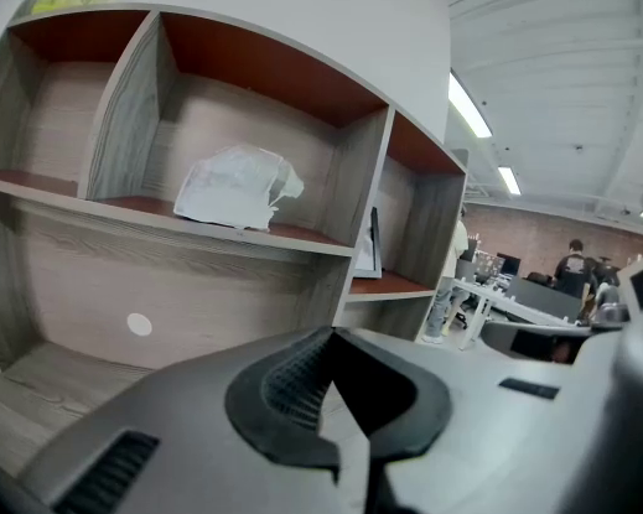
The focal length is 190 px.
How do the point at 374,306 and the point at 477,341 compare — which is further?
the point at 477,341

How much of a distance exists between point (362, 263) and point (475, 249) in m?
2.404

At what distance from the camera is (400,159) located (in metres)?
0.362

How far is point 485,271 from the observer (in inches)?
75.05

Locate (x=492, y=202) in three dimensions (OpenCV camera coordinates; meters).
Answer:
(4.184, -1.229, 3.432)

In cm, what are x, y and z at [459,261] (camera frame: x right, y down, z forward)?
(170.6, 9.9, 200.8)

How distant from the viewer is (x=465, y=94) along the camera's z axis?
0.994 m

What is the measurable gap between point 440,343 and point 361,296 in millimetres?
2431

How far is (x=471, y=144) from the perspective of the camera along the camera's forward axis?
2177 mm

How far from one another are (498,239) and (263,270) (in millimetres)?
5403

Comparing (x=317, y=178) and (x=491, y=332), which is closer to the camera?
(x=491, y=332)

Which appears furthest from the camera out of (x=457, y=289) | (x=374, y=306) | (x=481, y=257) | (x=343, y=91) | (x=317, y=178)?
(x=457, y=289)

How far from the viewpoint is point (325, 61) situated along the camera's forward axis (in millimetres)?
143

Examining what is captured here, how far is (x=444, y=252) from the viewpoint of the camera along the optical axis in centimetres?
35.9

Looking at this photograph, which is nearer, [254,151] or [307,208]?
[254,151]

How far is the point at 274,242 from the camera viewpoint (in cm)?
19.0

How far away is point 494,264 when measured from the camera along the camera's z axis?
183.6cm

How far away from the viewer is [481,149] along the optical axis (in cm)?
205.2

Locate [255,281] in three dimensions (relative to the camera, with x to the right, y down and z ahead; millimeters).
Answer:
(-119, 46, 332)

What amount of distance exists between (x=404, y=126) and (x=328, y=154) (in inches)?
5.59

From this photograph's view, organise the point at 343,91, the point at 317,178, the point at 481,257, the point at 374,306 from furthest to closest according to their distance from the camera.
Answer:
the point at 481,257
the point at 374,306
the point at 317,178
the point at 343,91

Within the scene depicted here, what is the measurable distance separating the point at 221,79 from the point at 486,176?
15.657 ft

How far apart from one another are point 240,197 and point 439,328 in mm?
2570
